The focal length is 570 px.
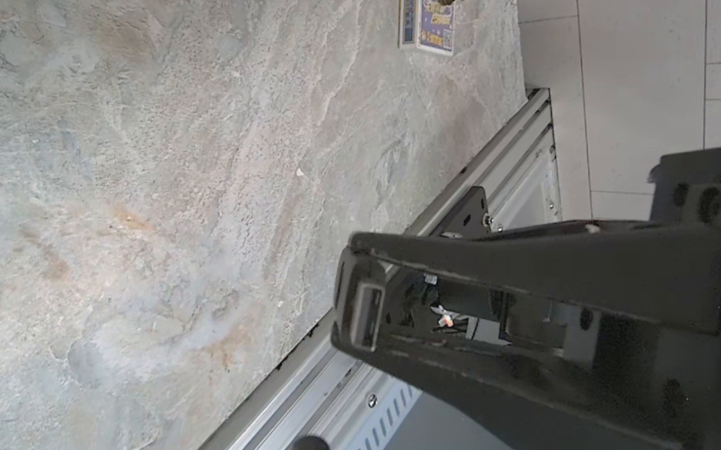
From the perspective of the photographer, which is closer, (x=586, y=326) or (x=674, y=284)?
(x=674, y=284)

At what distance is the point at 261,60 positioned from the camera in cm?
33.5

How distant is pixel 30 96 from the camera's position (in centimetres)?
23.0

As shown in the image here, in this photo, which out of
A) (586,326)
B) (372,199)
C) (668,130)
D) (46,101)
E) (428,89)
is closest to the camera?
(586,326)

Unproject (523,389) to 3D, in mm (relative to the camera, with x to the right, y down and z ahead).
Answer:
(35, 33, 130)

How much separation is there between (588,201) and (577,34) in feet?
0.696

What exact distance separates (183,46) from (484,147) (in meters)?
0.385

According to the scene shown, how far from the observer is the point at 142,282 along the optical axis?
288 millimetres

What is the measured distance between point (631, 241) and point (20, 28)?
0.237 metres

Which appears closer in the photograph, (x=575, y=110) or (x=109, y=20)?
(x=109, y=20)

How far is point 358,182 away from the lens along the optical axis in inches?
16.89

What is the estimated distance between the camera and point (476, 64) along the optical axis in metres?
0.571

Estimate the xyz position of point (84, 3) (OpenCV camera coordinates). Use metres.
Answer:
(-0.126, -0.094, 0.245)

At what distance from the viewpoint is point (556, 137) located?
2.460ft

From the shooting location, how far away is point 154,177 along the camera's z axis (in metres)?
0.285

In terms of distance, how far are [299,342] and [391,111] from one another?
0.601ft

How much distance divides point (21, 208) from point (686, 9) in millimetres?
644

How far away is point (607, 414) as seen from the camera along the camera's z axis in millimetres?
126

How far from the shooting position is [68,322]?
0.258m

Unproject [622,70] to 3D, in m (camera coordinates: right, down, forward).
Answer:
(0.299, -0.168, 0.669)

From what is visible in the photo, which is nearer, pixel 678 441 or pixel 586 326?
pixel 678 441

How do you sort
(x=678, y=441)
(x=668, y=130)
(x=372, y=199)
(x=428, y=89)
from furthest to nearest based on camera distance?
(x=668, y=130), (x=428, y=89), (x=372, y=199), (x=678, y=441)

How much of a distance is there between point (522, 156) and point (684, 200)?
1.745ft
